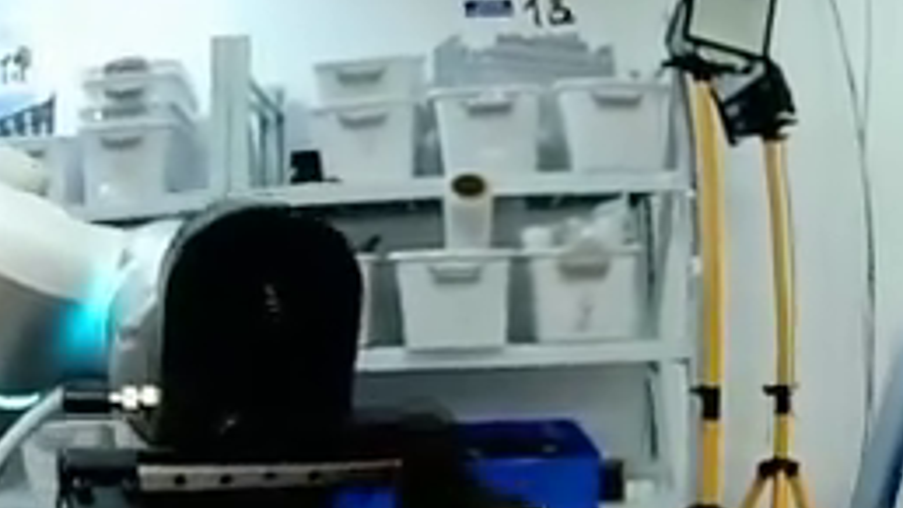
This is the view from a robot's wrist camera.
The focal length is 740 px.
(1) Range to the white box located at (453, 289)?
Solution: Relative to the camera, the white box located at (453, 289) sits at a depth of 1.71 metres.
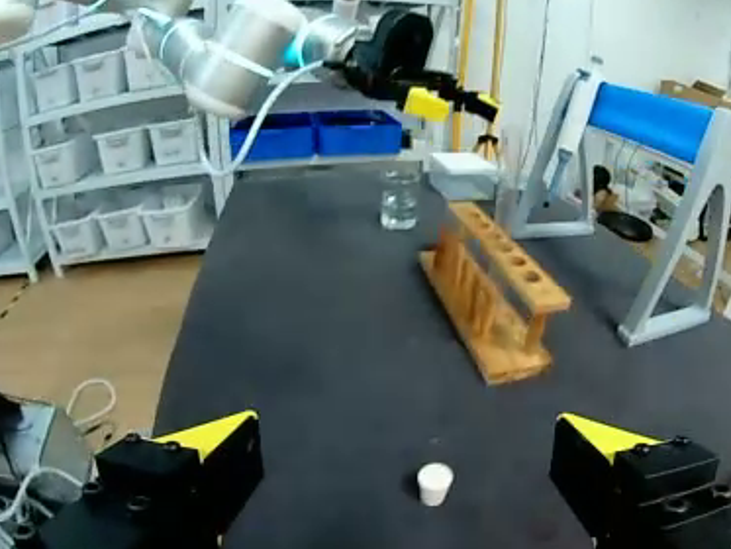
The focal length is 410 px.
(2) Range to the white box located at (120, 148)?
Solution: Relative to the camera, the white box located at (120, 148) sits at a depth of 1.66 metres.
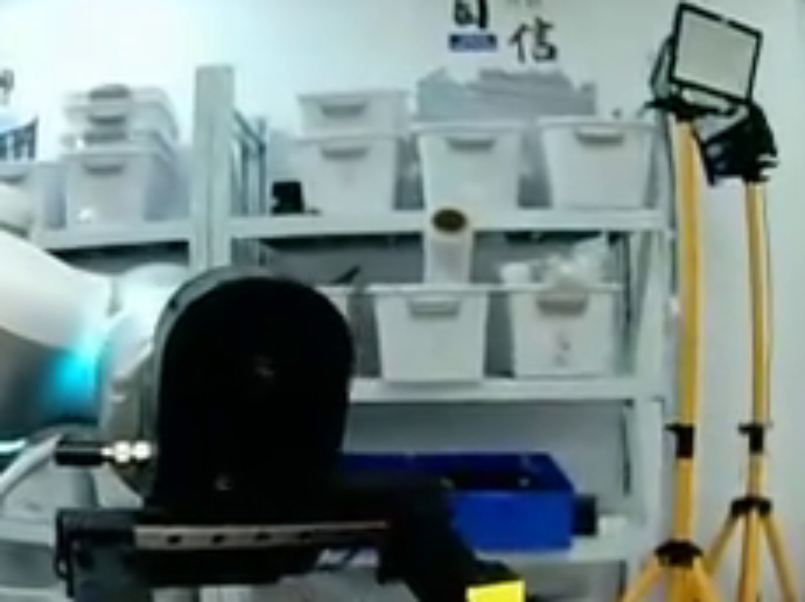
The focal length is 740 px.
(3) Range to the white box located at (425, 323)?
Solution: Relative to the camera, the white box located at (425, 323) sits at a depth of 1.73 metres.
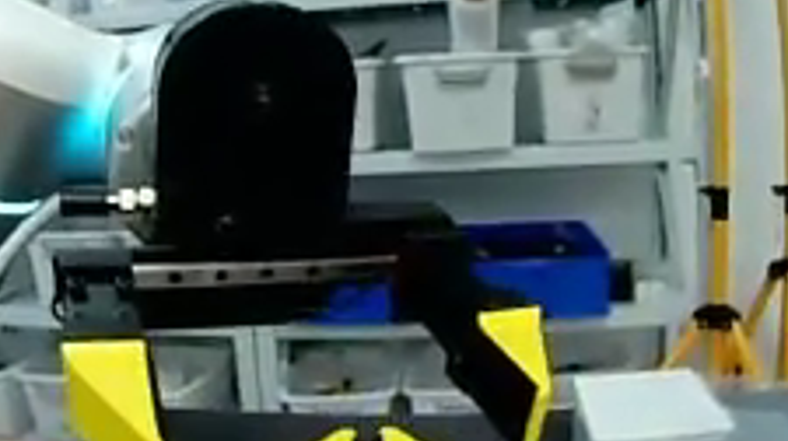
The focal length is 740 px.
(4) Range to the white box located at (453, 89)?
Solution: Relative to the camera, the white box located at (453, 89) sits at a depth of 1.71 metres.
